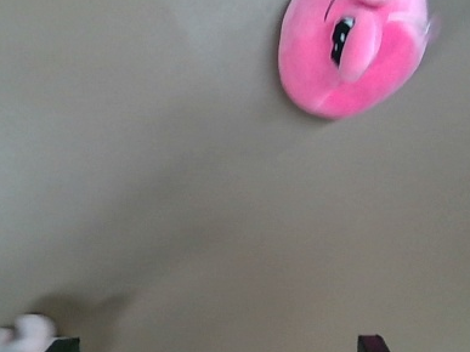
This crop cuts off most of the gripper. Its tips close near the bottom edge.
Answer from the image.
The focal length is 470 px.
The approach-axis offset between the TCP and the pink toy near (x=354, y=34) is 27.3 cm.
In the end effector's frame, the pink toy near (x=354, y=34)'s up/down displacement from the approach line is 15.3 cm up.
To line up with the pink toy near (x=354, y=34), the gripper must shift right.
